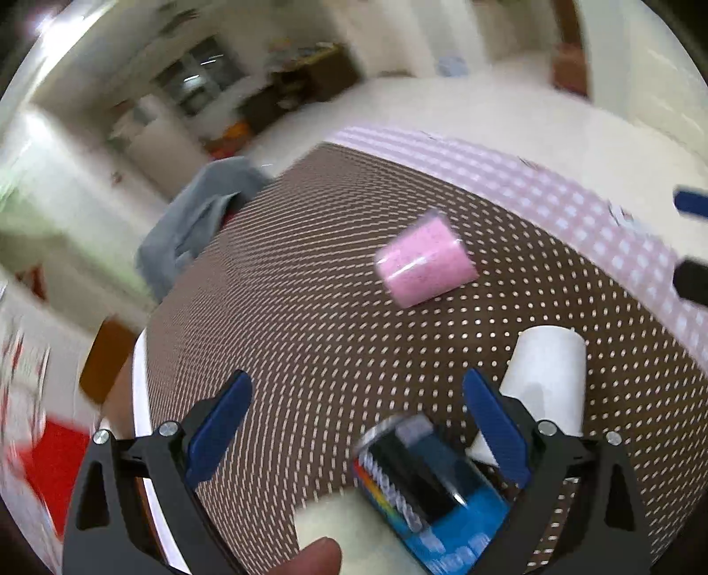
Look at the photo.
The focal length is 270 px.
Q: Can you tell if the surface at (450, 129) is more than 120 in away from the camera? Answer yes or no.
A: No
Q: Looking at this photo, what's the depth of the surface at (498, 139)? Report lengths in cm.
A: Around 128.2 cm.
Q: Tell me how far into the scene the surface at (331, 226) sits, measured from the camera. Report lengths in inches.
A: It's about 13.3 in away.
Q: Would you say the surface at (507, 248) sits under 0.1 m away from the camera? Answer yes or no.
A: No
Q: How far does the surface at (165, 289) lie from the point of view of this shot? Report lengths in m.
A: It's 0.677 m away.
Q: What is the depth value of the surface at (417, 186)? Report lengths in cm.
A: I'd say 30.6 cm.
